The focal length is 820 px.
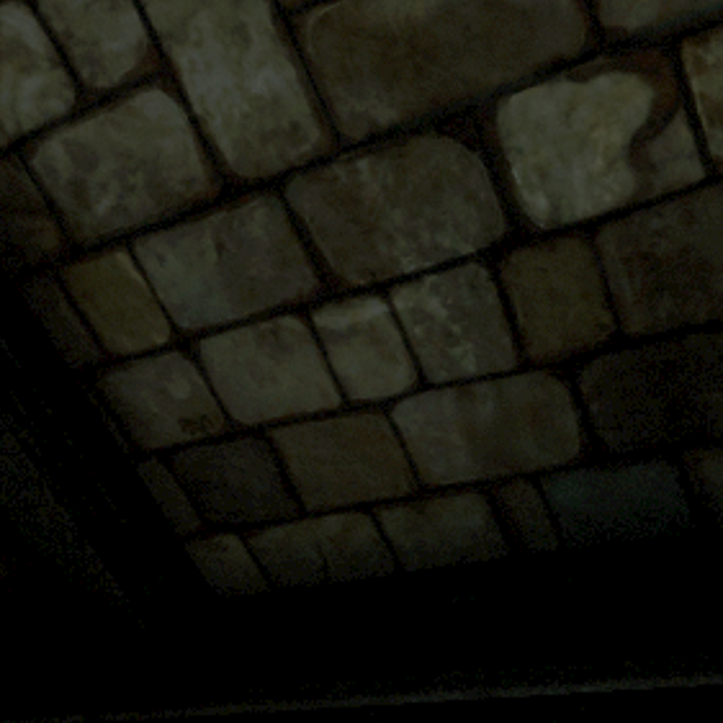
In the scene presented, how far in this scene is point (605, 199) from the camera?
204cm

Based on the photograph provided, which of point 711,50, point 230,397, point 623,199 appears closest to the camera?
point 711,50

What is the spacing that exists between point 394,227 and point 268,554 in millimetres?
1418

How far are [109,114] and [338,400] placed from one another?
3.53 ft

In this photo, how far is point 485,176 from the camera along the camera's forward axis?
2.10m

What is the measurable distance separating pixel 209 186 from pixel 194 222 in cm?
13

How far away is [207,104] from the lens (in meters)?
2.23

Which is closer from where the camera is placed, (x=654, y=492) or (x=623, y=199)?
(x=623, y=199)

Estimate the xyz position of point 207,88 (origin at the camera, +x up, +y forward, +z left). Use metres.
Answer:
(0.74, 2.21, 0.41)

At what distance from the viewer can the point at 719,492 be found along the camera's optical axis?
237 cm

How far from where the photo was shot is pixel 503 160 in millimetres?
2064

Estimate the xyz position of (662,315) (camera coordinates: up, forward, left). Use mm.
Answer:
(126, 2143, -798)

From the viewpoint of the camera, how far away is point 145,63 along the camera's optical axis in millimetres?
2236

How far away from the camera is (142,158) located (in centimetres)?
238

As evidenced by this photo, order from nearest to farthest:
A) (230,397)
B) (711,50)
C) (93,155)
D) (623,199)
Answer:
(711,50)
(623,199)
(93,155)
(230,397)

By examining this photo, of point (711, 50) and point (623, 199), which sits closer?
point (711, 50)

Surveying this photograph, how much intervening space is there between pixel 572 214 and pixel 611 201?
0.33 feet

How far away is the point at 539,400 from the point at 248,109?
1.15 metres

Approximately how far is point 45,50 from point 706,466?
2207 mm

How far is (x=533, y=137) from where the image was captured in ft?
6.60

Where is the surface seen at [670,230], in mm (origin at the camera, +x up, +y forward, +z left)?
(334, 2035, -779)

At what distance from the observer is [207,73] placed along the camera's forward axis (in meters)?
2.19

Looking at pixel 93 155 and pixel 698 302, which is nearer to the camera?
pixel 698 302
